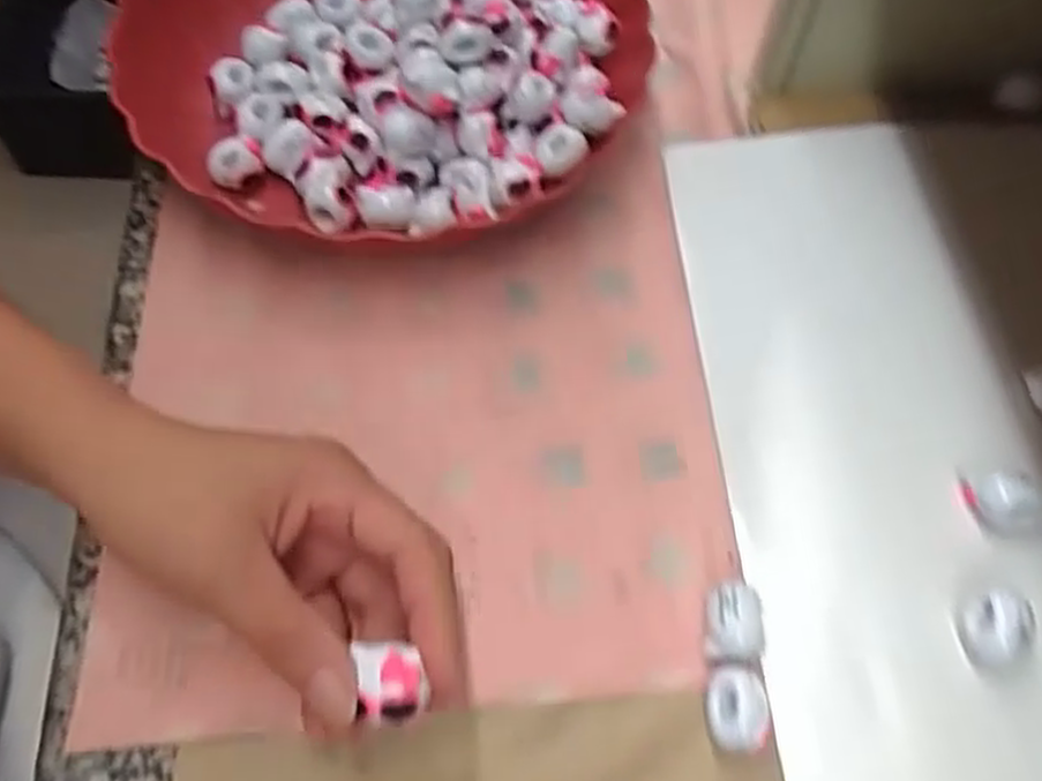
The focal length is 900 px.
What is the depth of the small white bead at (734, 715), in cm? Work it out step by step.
Opposite edges: (737, 666), (737, 754)
True size ~ 3.0 cm
Apparent size = 754 - 666 = 88 px
Distance = focal length * true size / apparent size = 900 * 3.0 / 88 = 30.7 cm
